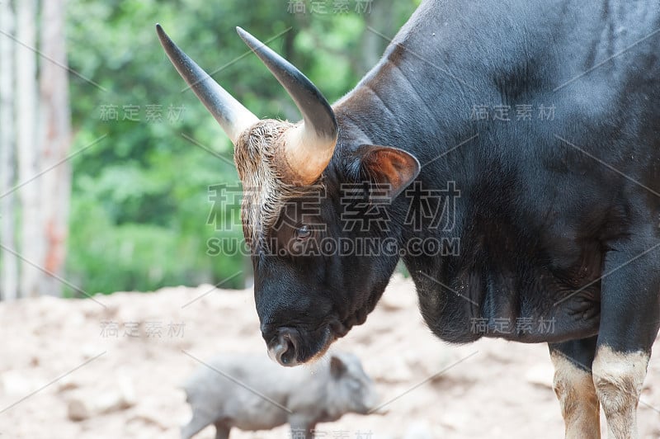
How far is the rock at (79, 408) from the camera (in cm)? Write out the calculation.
Edges: (76, 398), (76, 421)
Actual span ≈ 17.5 cm
Apparent span = 421 − 398 = 23 px
Focal length ≈ 1680 px
Depth = focal length × actual span / apparent span = 1680 × 17.5 / 23 = 1278.3 cm
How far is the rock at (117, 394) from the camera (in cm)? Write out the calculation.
Edges: (95, 401), (135, 401)
Actual span ≈ 30.1 cm
Apparent span = 135 − 95 = 40 px
Depth = focal length × actual span / apparent span = 1680 × 30.1 / 40 = 1264.2 cm
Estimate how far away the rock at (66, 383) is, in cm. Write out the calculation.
Edges: (56, 391), (80, 384)
Actual span ≈ 19.2 cm
Apparent span = √((80 − 56)² + (391 − 384)²) = 25 px
Depth = focal length × actual span / apparent span = 1680 × 19.2 / 25 = 1290.2 cm
